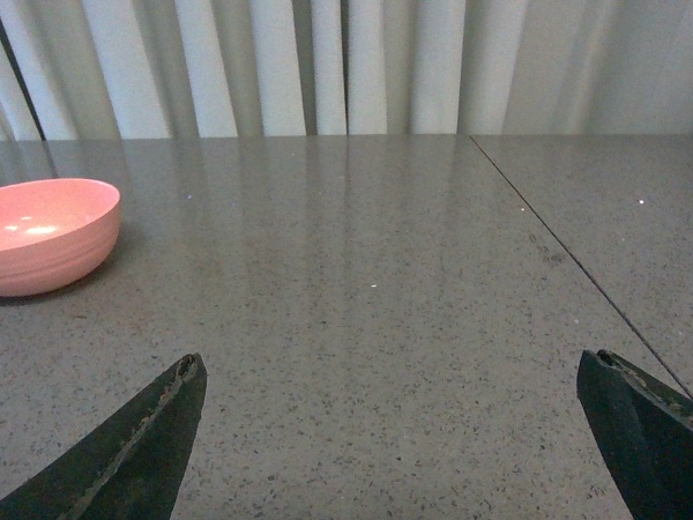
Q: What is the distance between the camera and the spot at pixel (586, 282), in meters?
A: It's roughly 0.354m from the lens.
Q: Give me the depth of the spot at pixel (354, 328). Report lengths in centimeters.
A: Roughly 30.6cm.
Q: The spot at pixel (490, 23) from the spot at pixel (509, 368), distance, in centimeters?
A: About 56.2cm, straight-line.
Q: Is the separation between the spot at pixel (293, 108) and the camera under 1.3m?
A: yep
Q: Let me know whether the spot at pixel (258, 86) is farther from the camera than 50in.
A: nope
